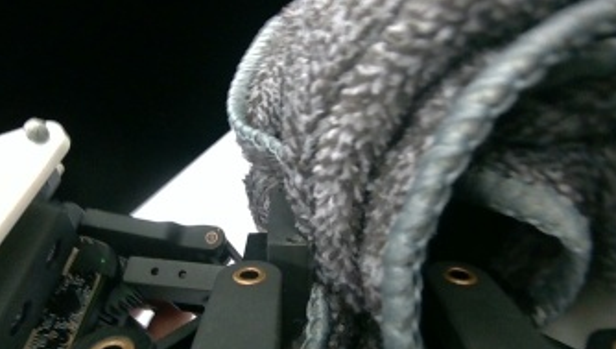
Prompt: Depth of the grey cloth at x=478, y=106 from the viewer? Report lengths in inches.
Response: 2.3in

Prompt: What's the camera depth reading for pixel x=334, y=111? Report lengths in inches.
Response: 2.8in

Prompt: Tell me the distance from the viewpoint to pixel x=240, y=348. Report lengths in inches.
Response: 2.2in

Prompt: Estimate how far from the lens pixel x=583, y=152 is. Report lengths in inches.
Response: 2.7in

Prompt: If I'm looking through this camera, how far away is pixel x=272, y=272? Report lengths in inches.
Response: 2.9in

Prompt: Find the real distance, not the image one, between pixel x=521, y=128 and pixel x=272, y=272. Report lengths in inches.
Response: 2.0in

